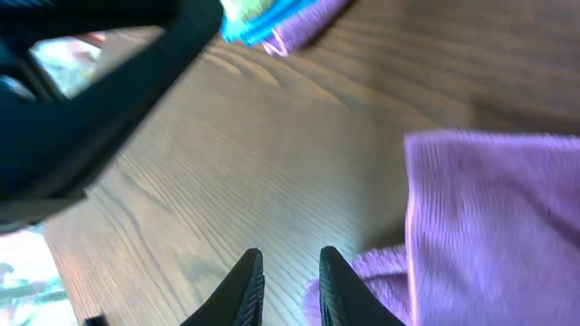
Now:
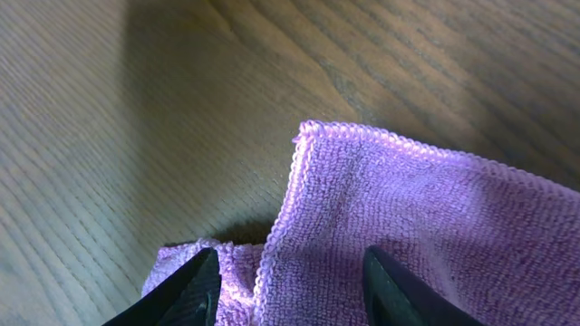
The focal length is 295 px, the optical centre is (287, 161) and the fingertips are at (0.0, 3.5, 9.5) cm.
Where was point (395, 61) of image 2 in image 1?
[473, 80]
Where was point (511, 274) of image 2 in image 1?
out of view
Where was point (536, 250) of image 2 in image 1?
out of view
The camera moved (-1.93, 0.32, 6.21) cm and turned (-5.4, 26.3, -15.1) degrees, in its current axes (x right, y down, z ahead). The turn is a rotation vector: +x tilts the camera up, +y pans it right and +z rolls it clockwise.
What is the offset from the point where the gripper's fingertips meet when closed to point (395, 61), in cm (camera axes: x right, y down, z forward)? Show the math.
In image 1: (473, 80)
Lens distortion: small
Without the rotation = (473, 80) rotated by (5.4, -26.3, 15.1) degrees = (336, 93)
Disparity in x = 336 - 395 = -59 px
Pixels from centre = 336 - 287 = 49 px
Depth = (focal length * move right - pixels from centre * move ahead) / disparity = (295 * (-1.93) - 49 * 6.21) / (-59) = (-569.35 - 304.29) / (-59) = -873.64 / (-59) = 14.8 cm
Right of the camera = (x - centre x) * depth / focal length = (395 - 287) * 14.8 / 295 = 5.4 cm
Down from the camera = (y - centre y) * depth / focal length = (61 - 161) * 14.8 / 295 = -5.0 cm
Offset = (right, down, depth) - fingertips = (5.4, -5.0, 14.8) - (0.0, 3.5, 9.5) = (5.4, -8.5, 5.3) cm
Is that point where the fingertips would close? no
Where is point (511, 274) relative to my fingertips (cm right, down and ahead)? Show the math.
In image 1: out of view, so can't triangulate
Depth ≈ 11.7 cm
Right of the camera ≈ 9.0 cm
Down from the camera ≈ 4.6 cm
Offset = (right, down, depth) - fingertips = (9.0, 4.6, 11.7) - (0.0, 3.5, 9.5) = (9.0, 1.1, 2.2) cm
Is that point where the fingertips would close? no
